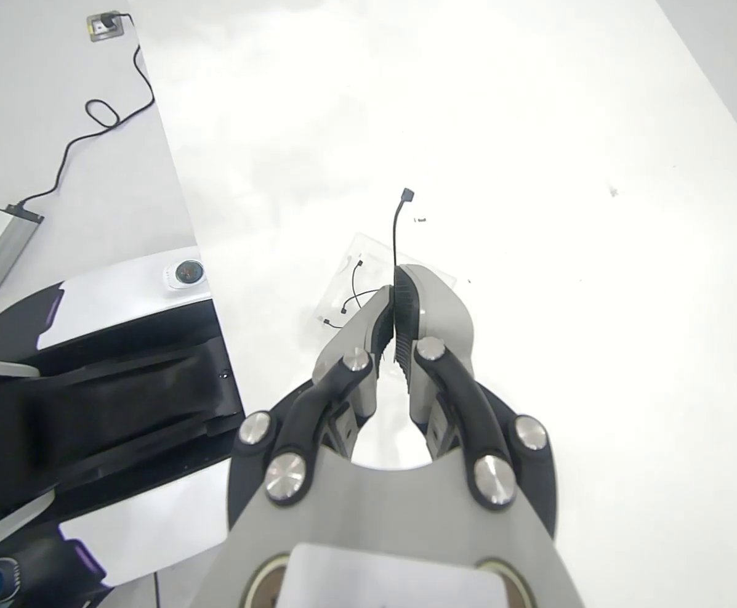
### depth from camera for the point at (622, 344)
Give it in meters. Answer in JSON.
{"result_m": 0.242}

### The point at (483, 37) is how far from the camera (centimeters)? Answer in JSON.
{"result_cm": 27.8}

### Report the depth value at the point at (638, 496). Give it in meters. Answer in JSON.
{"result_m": 0.229}

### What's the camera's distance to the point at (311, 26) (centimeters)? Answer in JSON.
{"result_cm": 29.2}

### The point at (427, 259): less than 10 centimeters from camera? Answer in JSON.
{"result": false}

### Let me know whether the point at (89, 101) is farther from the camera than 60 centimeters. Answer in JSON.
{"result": true}

